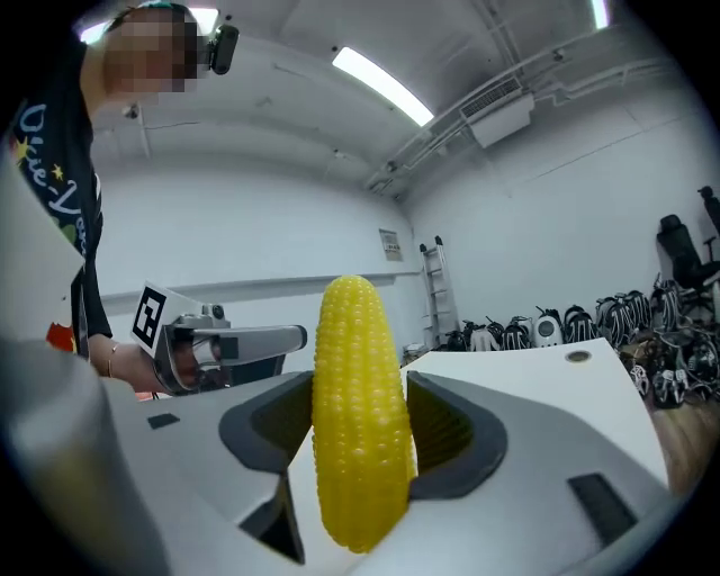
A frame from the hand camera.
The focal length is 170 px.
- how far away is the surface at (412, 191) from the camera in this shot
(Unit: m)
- about 3.05 m
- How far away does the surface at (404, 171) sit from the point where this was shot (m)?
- about 2.53 m
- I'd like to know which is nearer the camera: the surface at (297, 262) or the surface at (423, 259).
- the surface at (297, 262)
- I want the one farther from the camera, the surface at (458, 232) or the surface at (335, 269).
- the surface at (458, 232)
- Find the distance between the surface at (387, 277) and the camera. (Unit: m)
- about 2.59 m
